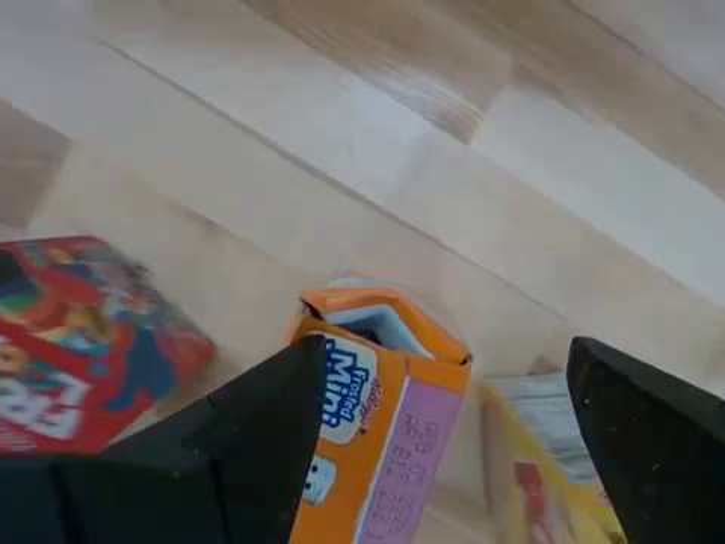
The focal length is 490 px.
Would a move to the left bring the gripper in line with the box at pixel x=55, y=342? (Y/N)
Y
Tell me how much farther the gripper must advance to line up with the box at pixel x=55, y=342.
0.027 m
